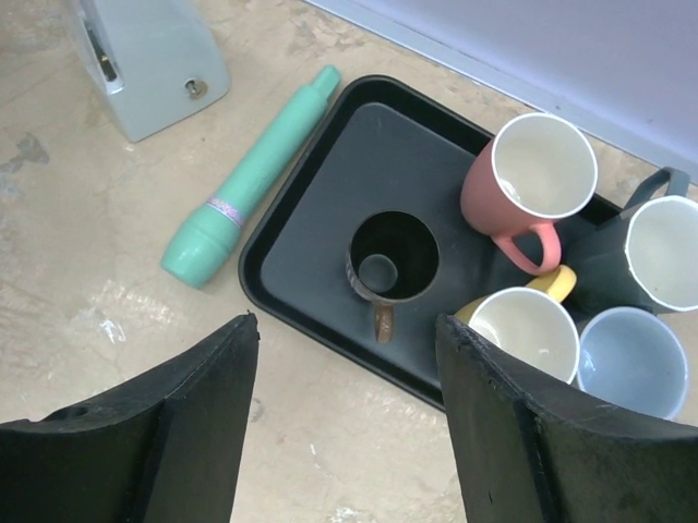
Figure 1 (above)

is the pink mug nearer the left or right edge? right
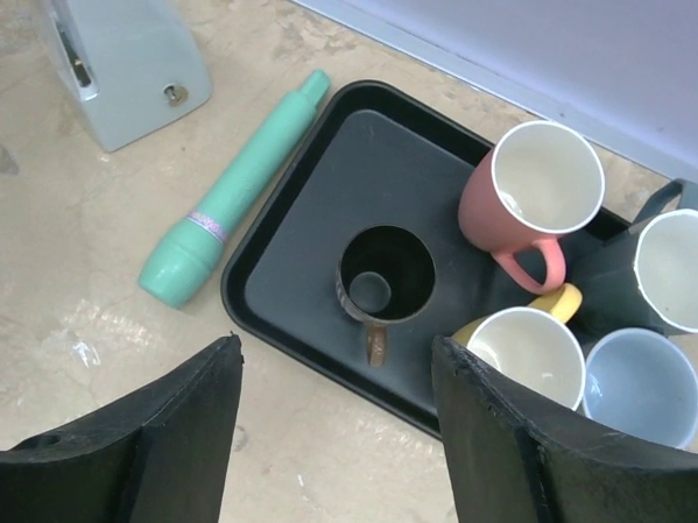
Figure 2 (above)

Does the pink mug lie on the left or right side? right
